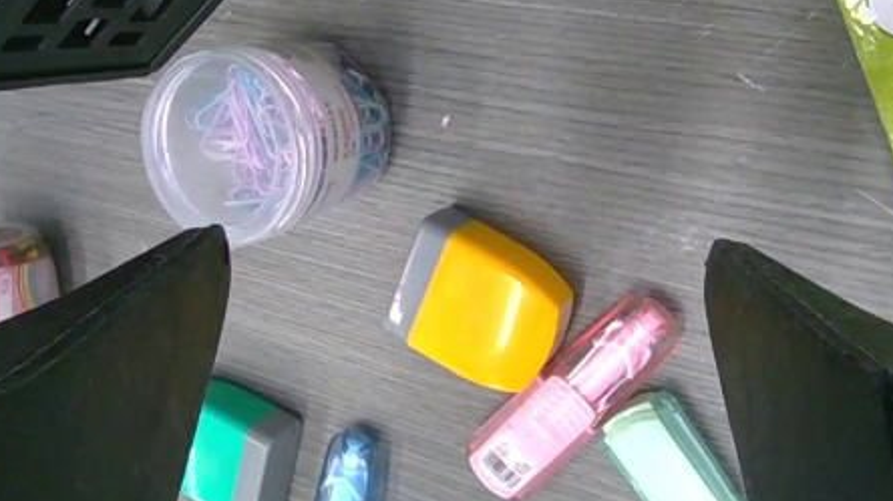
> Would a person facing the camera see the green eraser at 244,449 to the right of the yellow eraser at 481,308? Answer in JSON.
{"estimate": "yes"}
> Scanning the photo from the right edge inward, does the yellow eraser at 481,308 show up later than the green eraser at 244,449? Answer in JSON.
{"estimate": "no"}
